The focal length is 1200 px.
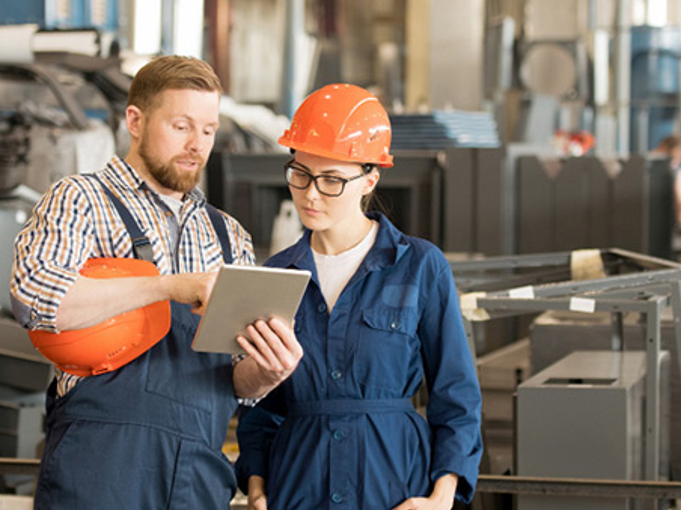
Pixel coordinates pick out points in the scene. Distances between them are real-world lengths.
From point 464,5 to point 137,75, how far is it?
40.1 ft

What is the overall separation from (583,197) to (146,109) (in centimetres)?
540

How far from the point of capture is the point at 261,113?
9977 millimetres

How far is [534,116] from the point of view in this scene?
13.4m

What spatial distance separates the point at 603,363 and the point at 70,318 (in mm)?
2762

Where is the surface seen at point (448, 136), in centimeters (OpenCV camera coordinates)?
(70, -78, 784)

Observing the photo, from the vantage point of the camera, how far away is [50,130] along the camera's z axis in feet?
22.6

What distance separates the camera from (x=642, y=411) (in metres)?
4.32

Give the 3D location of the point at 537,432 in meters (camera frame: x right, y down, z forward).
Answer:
(0.65, 0.59, 3.98)

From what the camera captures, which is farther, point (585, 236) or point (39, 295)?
point (585, 236)

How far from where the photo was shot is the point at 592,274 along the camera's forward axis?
4.50 m

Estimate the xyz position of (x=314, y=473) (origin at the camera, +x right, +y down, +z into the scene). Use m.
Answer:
(-0.05, 0.44, 2.40)

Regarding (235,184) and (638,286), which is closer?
(638,286)

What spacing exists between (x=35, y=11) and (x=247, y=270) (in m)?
13.6

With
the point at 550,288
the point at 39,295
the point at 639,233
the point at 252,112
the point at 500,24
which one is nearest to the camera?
the point at 39,295

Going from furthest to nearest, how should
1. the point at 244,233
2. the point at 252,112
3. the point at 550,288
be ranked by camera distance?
the point at 252,112 → the point at 550,288 → the point at 244,233

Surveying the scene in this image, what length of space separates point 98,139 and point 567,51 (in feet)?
28.7

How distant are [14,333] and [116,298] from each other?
3.91 meters

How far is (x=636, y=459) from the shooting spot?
4.20 metres

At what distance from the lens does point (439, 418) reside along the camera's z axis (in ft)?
8.07

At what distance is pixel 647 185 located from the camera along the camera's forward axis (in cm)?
741

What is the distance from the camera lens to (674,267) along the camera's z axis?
4.09 m

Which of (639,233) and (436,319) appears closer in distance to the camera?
(436,319)
